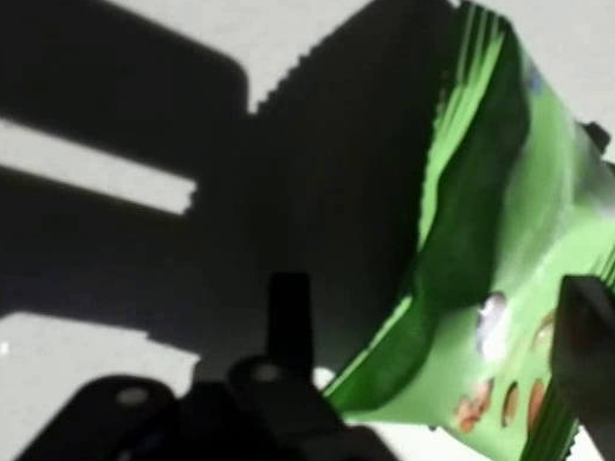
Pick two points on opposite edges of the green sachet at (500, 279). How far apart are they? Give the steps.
Physical span ≈ 7.4 cm
Edges: (448, 431), (561, 105)
Apparent span = √((561 − 448)² + (431 − 105)²) = 345 px
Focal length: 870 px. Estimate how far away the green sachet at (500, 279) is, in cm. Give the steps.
Depth = focal length × physical span ÷ apparent span = 870 × 7.4 ÷ 345 = 18.7 cm
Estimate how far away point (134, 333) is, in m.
0.15
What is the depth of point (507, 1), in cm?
18.8
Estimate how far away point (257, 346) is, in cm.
17.5
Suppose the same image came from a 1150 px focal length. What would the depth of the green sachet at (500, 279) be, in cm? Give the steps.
Depth = focal length × physical span ÷ apparent span = 1150 × 7.4 ÷ 345 = 24.7 cm
